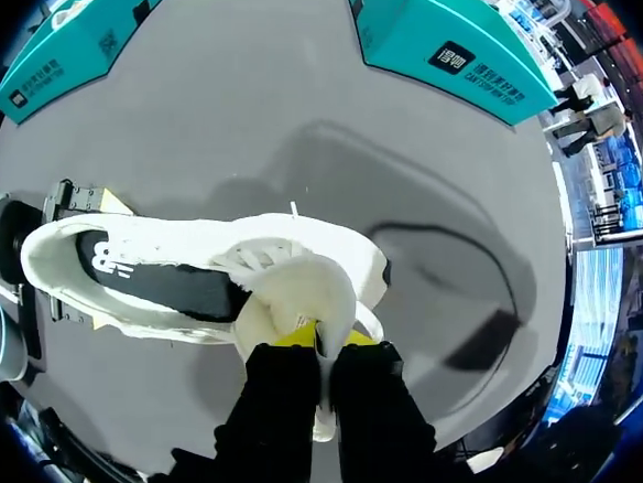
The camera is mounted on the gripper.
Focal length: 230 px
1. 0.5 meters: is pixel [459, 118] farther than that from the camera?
No.
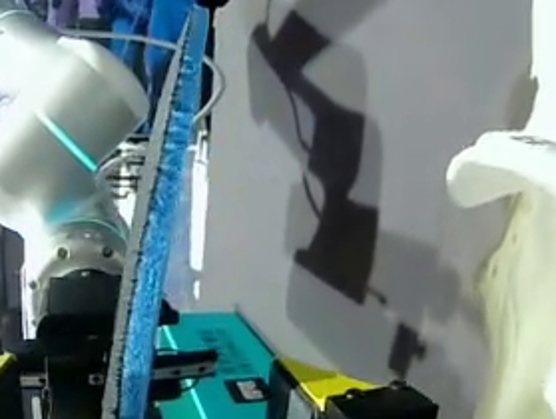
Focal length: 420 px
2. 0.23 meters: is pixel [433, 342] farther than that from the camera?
Yes.
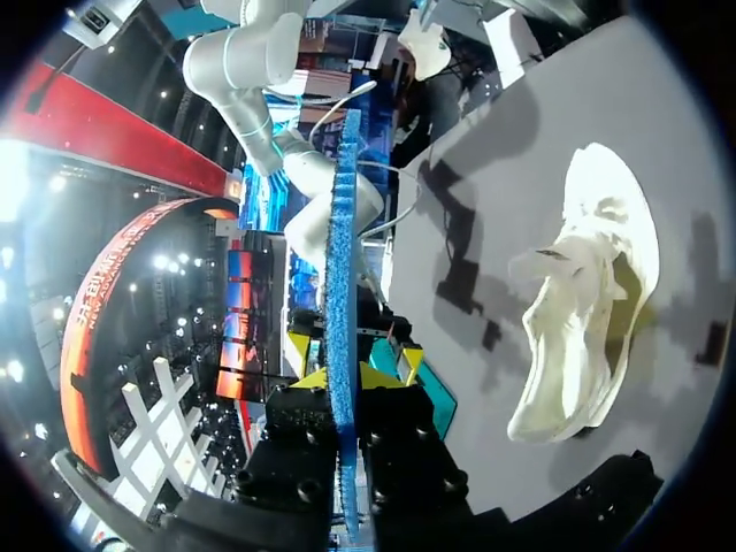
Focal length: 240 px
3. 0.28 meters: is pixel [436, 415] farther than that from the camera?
Yes.
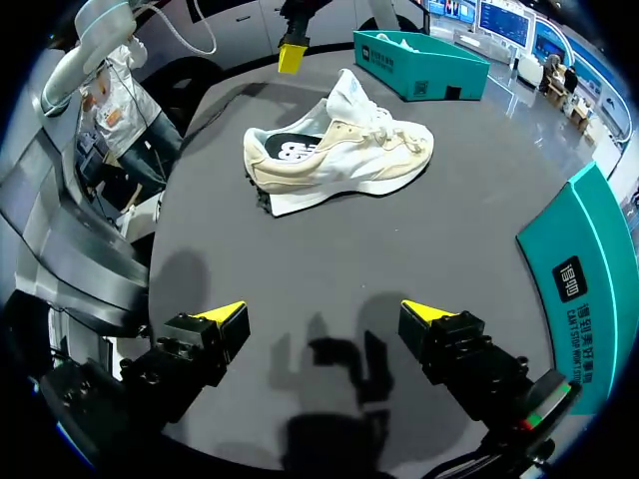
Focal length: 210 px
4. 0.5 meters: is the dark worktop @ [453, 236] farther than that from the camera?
No.
